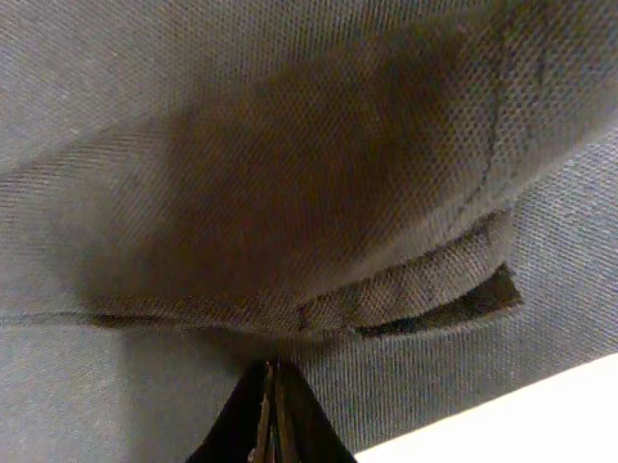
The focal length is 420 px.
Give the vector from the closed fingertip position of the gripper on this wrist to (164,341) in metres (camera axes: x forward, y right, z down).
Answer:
(0.003, -0.026, -0.008)

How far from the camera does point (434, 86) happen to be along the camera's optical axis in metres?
0.063

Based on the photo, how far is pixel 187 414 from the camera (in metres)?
0.101

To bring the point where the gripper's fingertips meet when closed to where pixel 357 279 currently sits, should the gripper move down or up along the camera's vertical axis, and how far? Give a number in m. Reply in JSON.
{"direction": "up", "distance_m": 0.026}

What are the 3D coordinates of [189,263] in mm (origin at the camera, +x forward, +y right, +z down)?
(82, -24, 6)

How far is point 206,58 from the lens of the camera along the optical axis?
3.06 inches

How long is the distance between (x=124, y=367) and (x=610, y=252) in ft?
0.355

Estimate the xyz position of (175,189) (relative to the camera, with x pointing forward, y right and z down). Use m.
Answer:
(0.080, -0.026, -0.008)

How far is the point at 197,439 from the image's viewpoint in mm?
102

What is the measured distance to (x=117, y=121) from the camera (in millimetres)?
81

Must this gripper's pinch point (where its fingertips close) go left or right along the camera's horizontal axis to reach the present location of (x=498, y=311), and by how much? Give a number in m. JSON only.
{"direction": "right", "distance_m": 0.045}

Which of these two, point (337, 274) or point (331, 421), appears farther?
point (331, 421)

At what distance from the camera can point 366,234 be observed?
70mm

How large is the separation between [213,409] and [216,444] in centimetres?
4.7

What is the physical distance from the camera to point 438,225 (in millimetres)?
69

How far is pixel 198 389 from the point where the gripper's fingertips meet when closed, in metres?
0.019

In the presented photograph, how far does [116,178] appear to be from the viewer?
0.081m

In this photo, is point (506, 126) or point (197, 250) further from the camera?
point (197, 250)

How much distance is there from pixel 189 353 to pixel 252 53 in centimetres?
6.8

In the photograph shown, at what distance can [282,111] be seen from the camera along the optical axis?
74 millimetres

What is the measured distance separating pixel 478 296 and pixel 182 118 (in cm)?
6.6

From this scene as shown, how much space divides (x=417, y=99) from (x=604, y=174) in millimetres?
42

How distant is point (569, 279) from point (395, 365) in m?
0.039

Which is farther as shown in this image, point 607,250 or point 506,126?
point 607,250

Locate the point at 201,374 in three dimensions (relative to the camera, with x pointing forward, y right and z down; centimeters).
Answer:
(9.8, -2.6, 3.4)
